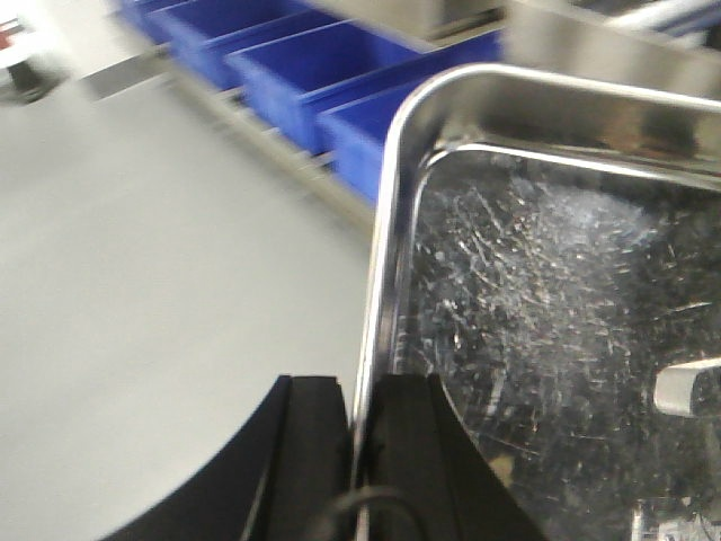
Kindly provide the distance between the point at 82,386 and the grey floor seen at 170,283. [meters] Round it. Tell me briefly.

Around 0.33 m.

Camera-to-grey floor seen at 170,283 range? [meters] Round it. Tell me briefly.

1.55 m.

Find the distance between the point at 321,289 and the camera. [meters] Round it. Tell me briefly.

I'd say 1.46 m.

Depth-wise, which is further back, the point at 82,386 or the point at 233,471? Tell me briefly.

The point at 82,386 sits farther back.

Estimate the distance that separates the point at 607,177 and the point at 321,289. [meters] Round it. Tell me briefly.

About 1.26 m apart.

Estimate the distance between the camera and the point at 427,510. [meters] Round it. Tell me briefly.

About 0.08 m.

whether the point at 145,340 is farther from the viewer than the point at 607,177

Yes.

